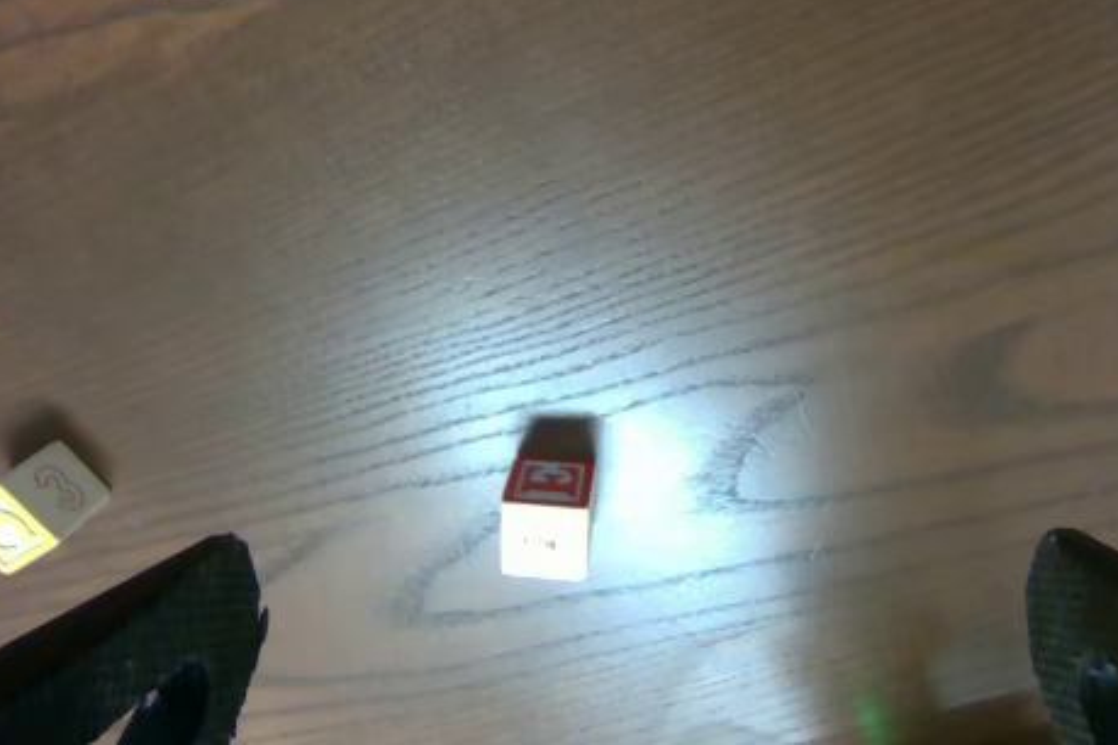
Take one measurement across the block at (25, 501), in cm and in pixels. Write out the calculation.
Real span ≈ 3.0 cm
Edges: (6, 474), (55, 544)
Span in the image = √((55 − 6)² + (544 − 474)²) = 85 px
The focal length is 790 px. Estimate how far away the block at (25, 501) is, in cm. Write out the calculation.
Distance from the camera = focal length × real span ÷ span in the image = 790 × 3.0 ÷ 85 = 27.9 cm
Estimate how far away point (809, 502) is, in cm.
29.4
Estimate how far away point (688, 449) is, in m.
0.29
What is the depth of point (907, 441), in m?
0.28
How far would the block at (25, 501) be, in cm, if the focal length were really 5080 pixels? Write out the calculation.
Distance from the camera = focal length × real span ÷ span in the image = 5080 × 3.0 ÷ 85 = 179.3 cm
